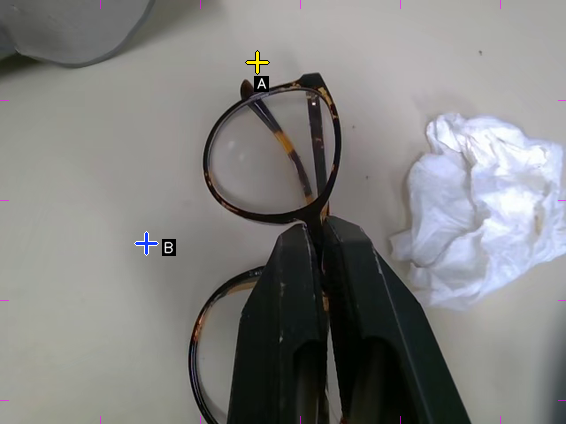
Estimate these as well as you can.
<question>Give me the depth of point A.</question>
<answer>I'd say 141 millimeters.</answer>
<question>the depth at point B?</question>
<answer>It's 111 millimeters away.</answer>
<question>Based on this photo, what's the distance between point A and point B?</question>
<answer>It's about 84 millimeters.</answer>
